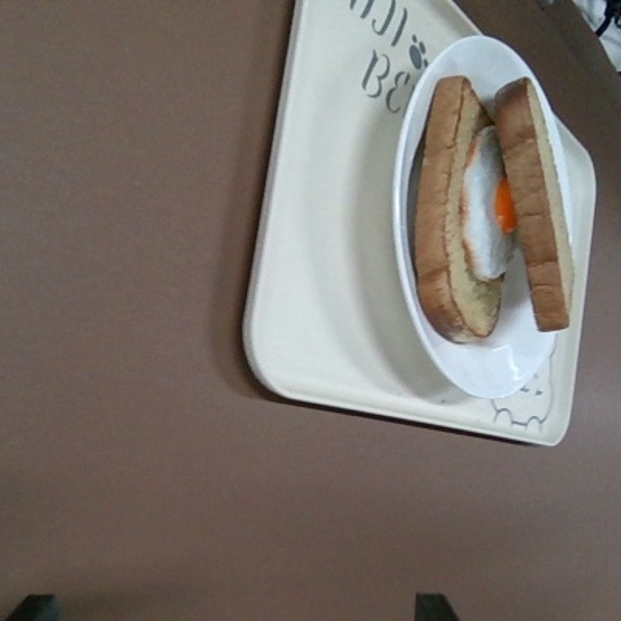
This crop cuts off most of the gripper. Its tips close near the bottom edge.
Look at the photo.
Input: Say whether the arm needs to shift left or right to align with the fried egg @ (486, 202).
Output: Hmm, right.
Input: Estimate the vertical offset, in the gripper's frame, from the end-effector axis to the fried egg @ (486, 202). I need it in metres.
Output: Shift 0.15 metres up.
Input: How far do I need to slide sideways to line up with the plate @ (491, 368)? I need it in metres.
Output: 0.15 metres to the right, approximately.
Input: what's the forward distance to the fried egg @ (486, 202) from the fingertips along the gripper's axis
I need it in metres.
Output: Something like 0.21 metres.
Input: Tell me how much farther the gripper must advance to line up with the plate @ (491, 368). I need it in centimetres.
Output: Estimated 25 centimetres.
